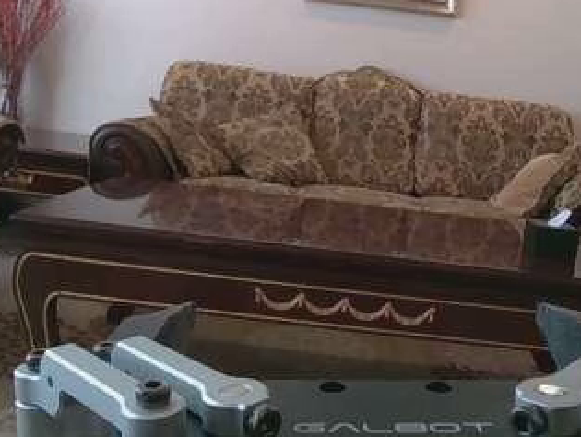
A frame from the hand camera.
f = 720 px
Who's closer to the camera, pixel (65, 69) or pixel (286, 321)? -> pixel (286, 321)
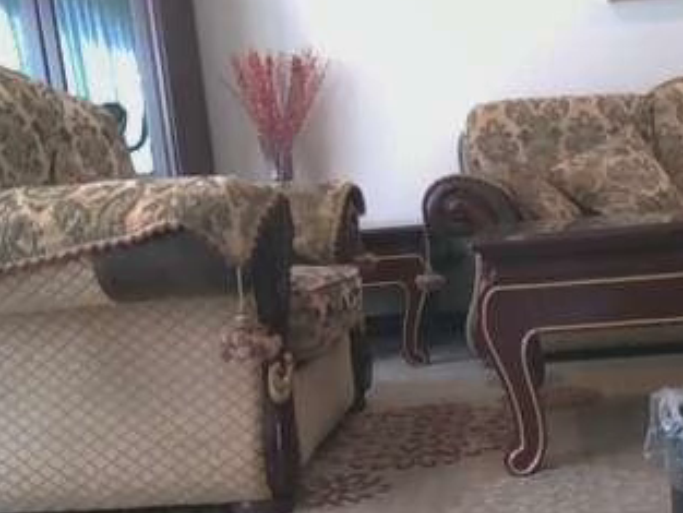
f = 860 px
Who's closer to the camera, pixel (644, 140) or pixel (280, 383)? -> pixel (280, 383)
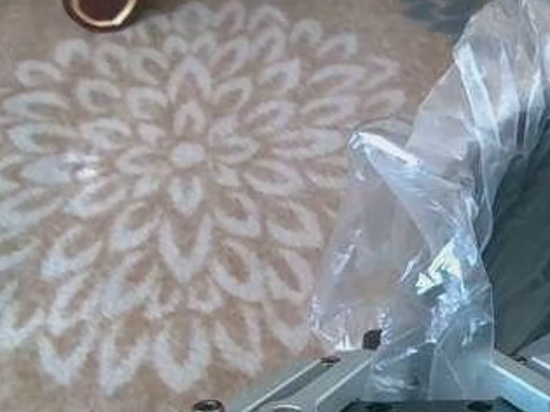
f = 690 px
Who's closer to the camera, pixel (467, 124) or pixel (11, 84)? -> pixel (467, 124)
